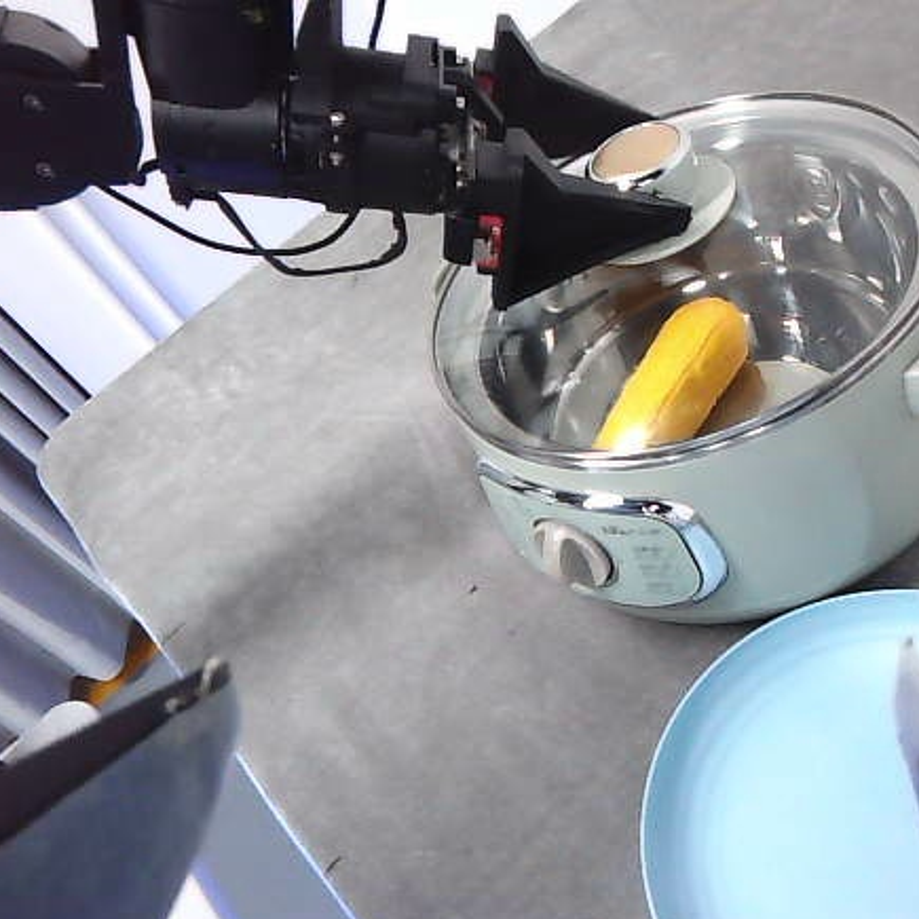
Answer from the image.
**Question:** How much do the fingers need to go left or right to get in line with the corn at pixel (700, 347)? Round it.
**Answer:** 6 centimetres right

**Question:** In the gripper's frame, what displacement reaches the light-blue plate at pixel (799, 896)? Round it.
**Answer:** 9 centimetres right; 21 centimetres down; 18 centimetres forward

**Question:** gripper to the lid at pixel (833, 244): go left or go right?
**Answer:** Right

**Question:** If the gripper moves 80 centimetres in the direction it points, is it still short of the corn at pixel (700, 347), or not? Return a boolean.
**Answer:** False

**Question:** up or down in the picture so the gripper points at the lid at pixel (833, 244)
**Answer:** Up

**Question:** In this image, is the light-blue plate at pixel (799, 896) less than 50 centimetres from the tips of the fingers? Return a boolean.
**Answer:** True

